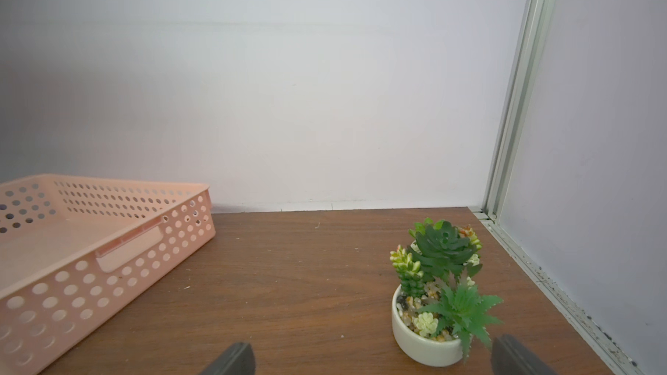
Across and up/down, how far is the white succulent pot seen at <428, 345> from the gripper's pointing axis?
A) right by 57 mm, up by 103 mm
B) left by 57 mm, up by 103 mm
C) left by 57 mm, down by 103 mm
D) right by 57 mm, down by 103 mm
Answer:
D
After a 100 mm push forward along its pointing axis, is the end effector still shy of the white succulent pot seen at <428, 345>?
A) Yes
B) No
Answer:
B
